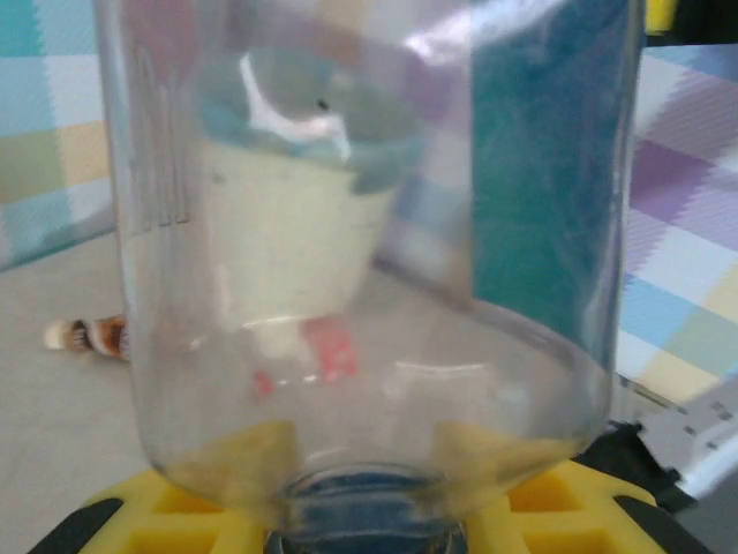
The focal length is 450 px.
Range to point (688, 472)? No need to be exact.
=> 37 cm.
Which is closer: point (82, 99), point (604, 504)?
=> Point (604, 504).
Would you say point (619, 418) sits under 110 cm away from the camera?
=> Yes.
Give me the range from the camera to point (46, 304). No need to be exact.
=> 57 cm.
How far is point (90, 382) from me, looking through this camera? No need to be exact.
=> 49 cm.
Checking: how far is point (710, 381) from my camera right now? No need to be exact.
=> 67 cm.
